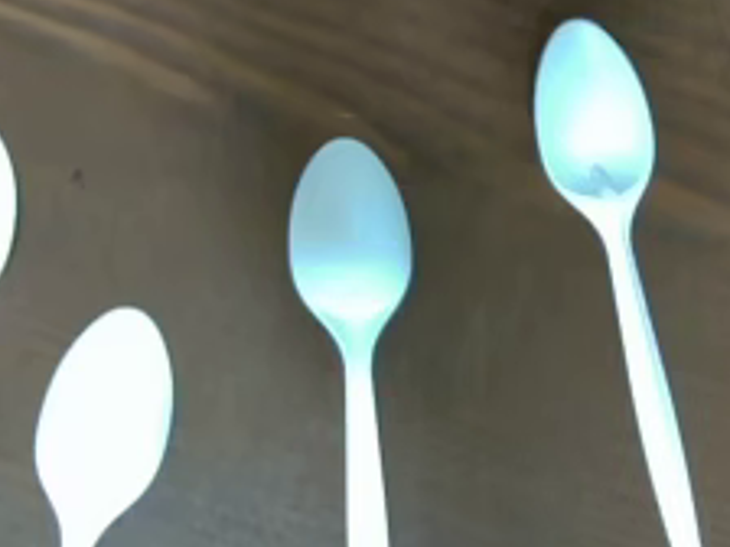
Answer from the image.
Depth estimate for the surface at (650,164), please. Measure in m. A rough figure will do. 0.33
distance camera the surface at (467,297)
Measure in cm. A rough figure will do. 33
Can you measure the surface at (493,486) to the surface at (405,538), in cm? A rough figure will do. 3
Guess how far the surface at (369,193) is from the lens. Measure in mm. 329
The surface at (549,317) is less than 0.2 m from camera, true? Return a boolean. False
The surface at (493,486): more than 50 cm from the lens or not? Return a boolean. False
